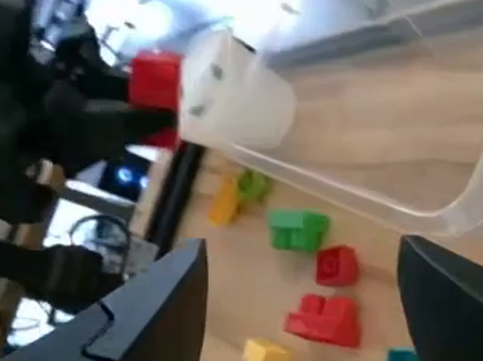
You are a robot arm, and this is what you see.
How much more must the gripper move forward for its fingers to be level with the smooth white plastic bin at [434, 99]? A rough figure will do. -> approximately 346 millimeters
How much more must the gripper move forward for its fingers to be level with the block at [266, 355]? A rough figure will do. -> approximately 279 millimeters
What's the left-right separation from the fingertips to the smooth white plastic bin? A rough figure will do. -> right: 142 millimeters
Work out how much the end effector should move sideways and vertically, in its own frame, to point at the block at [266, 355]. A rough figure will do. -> left: 10 millimeters, down: 260 millimeters
